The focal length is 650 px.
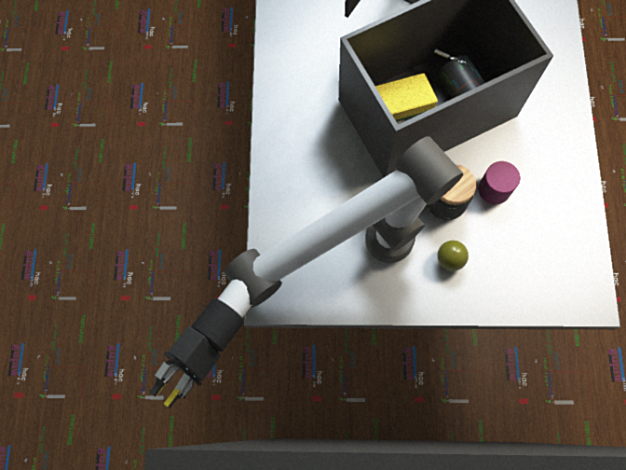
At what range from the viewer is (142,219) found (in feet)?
6.823

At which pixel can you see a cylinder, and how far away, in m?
(498, 182), 1.204 m

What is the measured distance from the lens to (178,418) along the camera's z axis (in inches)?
74.71

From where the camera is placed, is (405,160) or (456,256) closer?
(405,160)

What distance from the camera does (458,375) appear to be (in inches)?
75.44

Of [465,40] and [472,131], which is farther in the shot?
[465,40]

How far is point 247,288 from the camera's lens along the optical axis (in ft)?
3.617

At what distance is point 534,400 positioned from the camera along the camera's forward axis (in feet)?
6.204

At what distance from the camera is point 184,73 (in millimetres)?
2232

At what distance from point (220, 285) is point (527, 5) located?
1161 millimetres

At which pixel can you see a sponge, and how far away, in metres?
(408, 96), 1.248 metres

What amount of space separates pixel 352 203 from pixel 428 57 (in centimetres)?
47.5

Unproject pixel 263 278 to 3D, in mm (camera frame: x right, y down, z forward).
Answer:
(-85, 73, 1101)

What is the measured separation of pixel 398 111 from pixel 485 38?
0.232 metres

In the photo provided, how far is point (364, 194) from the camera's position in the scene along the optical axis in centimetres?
101.7

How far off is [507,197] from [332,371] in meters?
0.899

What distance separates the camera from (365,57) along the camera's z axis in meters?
1.213

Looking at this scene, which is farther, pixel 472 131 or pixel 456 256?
pixel 472 131

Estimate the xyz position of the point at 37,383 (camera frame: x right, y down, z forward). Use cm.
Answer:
(-82.9, 44.7, 193.5)

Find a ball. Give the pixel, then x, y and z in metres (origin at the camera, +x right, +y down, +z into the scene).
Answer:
(453, 255), at (0.252, 0.038, 1.177)
